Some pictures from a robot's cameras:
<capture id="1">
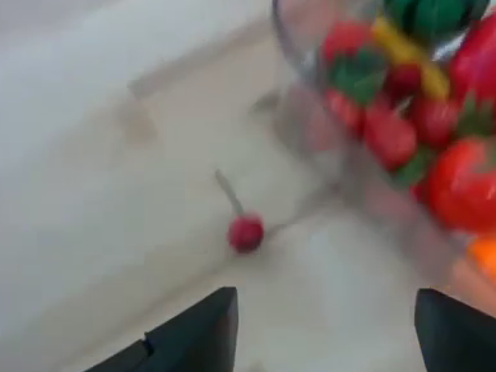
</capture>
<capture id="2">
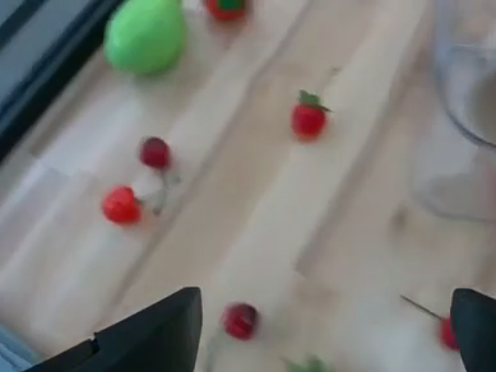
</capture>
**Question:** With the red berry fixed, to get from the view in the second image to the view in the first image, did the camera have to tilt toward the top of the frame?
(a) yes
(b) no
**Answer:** b

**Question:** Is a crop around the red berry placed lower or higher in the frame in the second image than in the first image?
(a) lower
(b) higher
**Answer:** a

